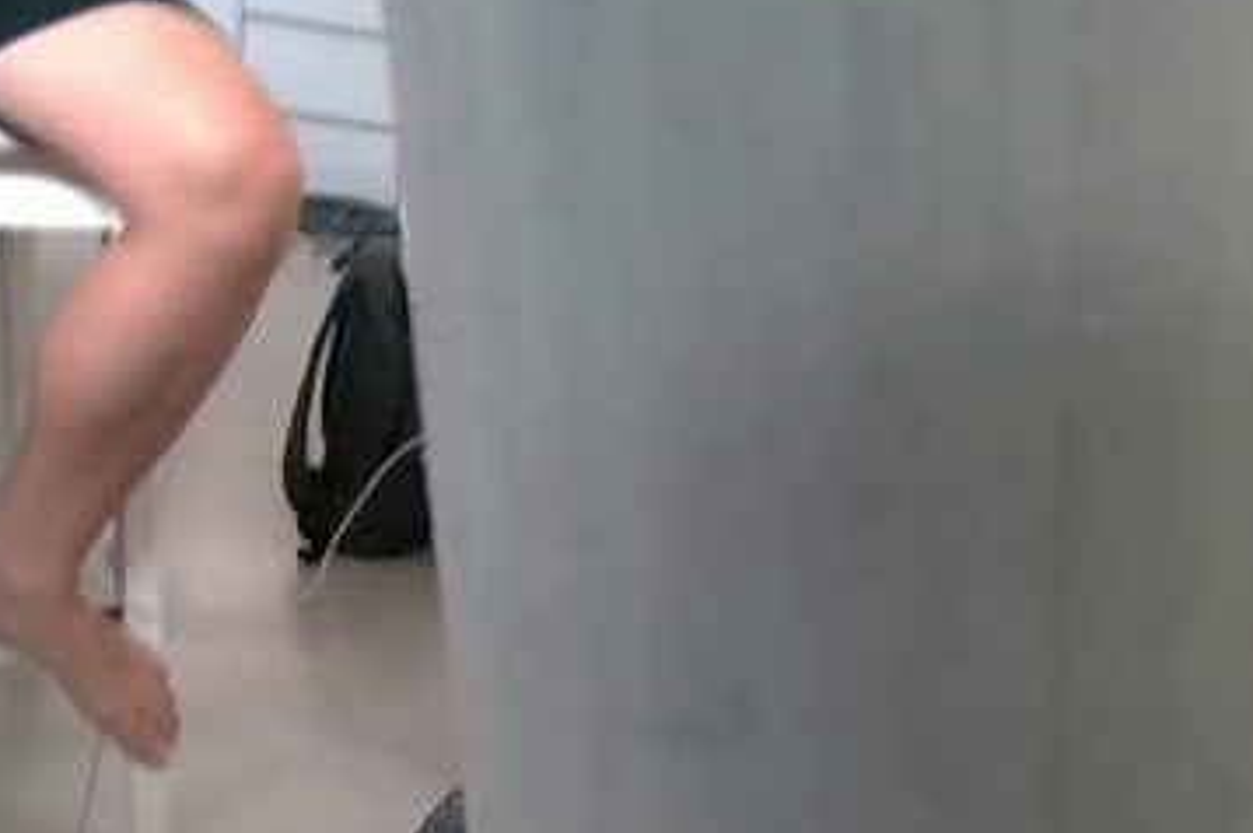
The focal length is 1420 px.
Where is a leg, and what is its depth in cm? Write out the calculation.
Position in the image: (127, 89)
Opposite edges: (96, 723), (149, 4)
Size in pixels = √((149 − 96)² + (723 − 4)²) = 721 px
True size ≈ 52.2 cm
Depth = focal length × true size ÷ size in pixels = 1420 × 52.2 ÷ 721 = 102.8 cm
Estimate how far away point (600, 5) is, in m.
0.048
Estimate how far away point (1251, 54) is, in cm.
4.5
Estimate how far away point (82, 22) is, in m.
0.944
